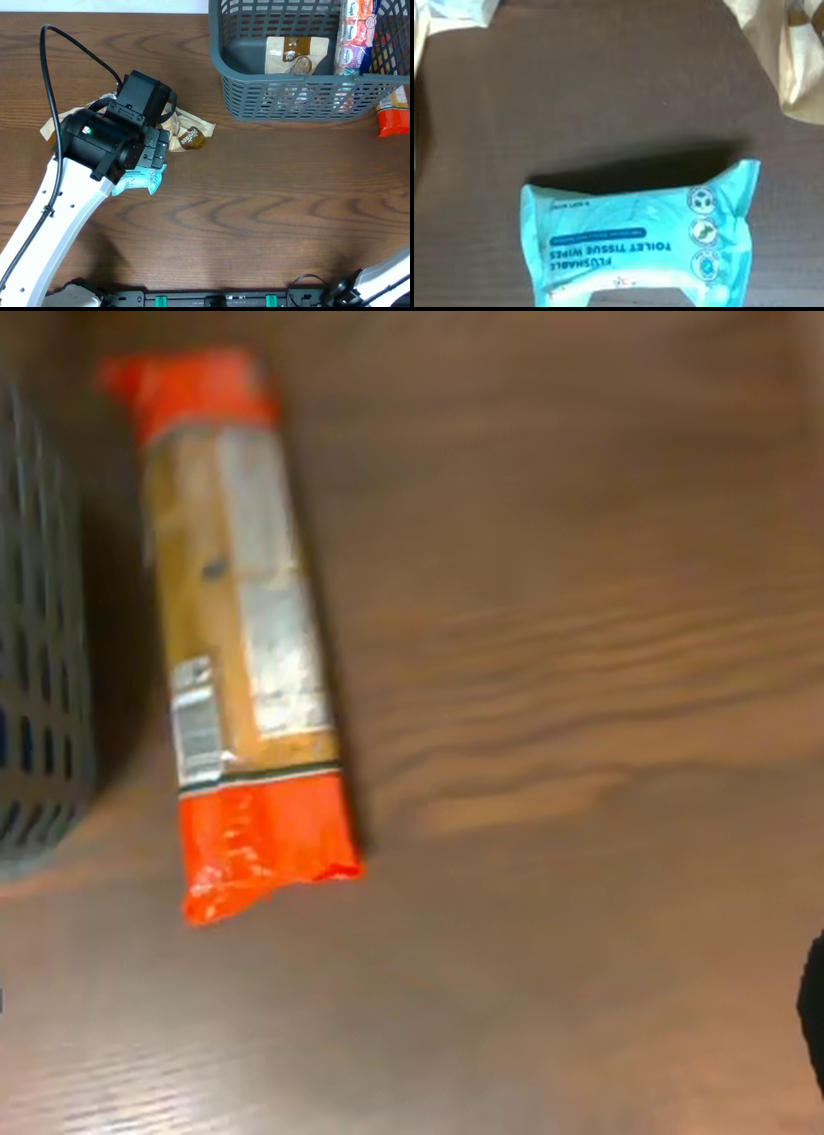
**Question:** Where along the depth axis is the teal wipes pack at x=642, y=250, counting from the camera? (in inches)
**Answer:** 11.1 inches

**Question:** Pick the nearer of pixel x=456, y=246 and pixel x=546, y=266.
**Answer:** pixel x=546, y=266

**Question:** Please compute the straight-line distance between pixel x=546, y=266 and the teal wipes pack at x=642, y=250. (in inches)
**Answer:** 2.0 inches

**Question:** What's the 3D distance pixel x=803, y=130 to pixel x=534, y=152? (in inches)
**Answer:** 5.7 inches

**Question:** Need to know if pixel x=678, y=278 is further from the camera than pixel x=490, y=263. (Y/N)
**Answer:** N

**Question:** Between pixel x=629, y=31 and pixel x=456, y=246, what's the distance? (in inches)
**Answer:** 6.3 inches

